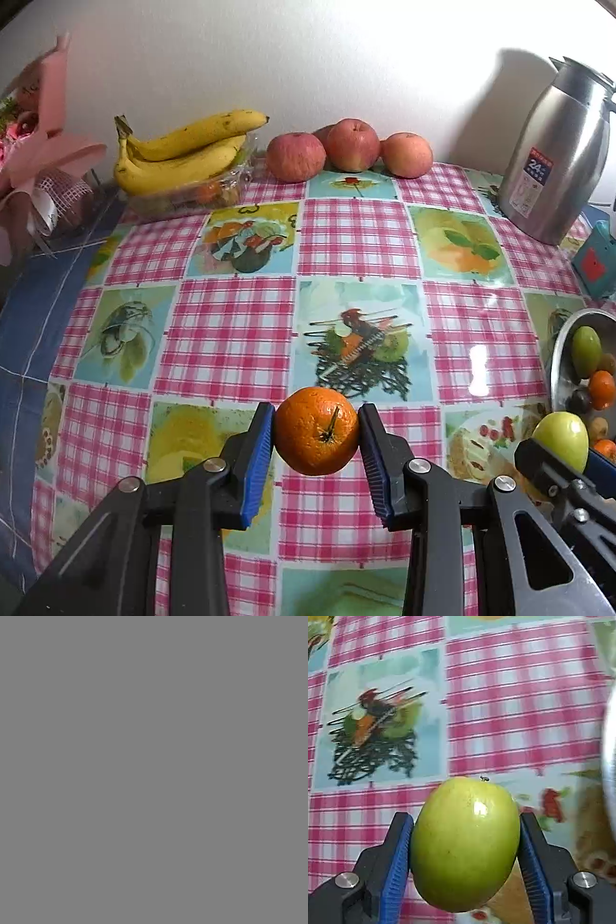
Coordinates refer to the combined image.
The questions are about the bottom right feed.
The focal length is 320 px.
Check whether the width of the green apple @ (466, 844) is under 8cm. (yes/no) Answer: Yes
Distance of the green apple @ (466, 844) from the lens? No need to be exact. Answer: 9cm
